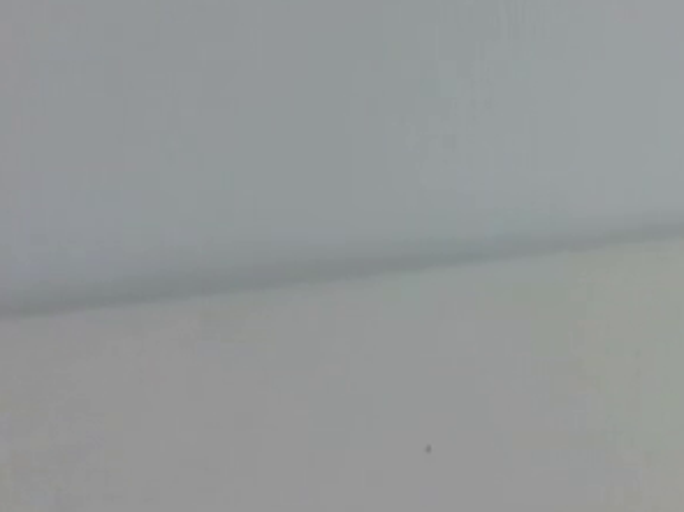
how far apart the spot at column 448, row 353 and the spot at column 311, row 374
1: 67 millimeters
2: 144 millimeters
1
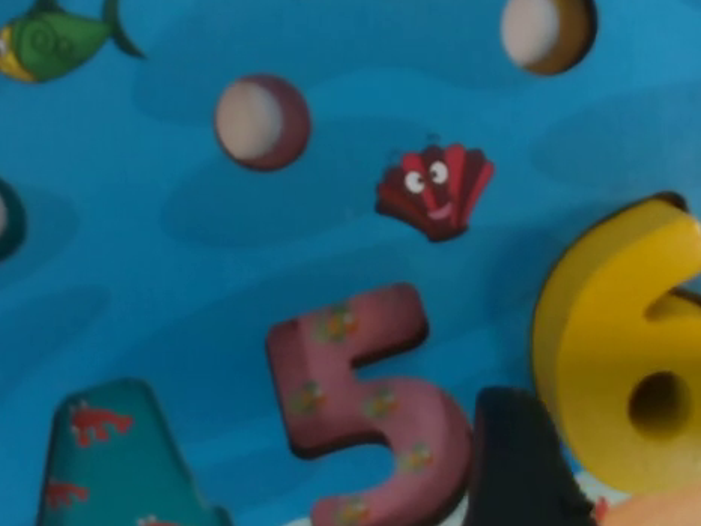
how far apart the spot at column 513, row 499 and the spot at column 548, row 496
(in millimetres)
3 millimeters
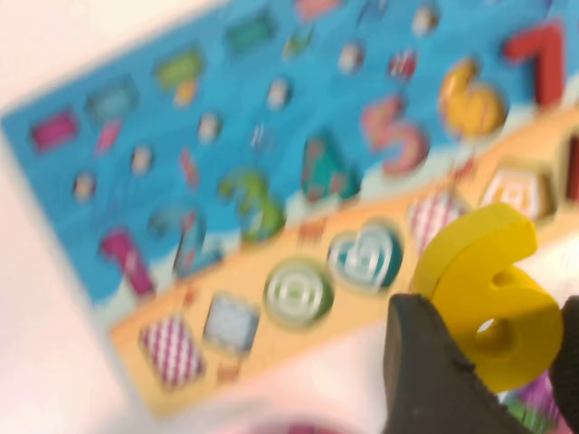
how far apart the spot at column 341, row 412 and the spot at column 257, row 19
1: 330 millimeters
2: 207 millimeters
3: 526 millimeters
2
